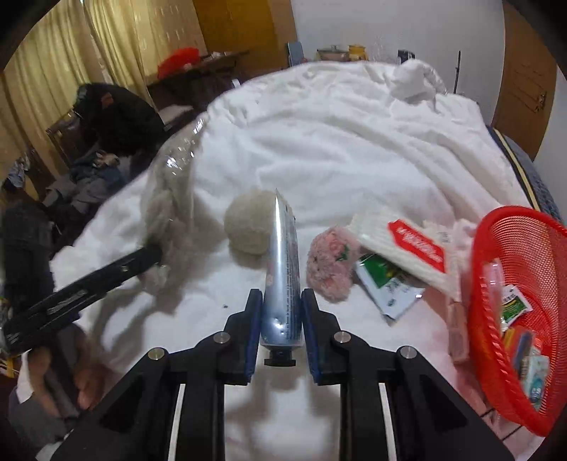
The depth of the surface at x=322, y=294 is 7.1 in.
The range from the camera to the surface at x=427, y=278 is 6.5 in.
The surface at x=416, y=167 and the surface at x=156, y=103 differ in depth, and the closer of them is the surface at x=416, y=167.
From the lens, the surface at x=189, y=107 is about 48.7 in away.
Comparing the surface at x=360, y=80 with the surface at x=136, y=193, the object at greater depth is the surface at x=360, y=80.
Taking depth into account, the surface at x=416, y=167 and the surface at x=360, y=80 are 16.0 in apart.
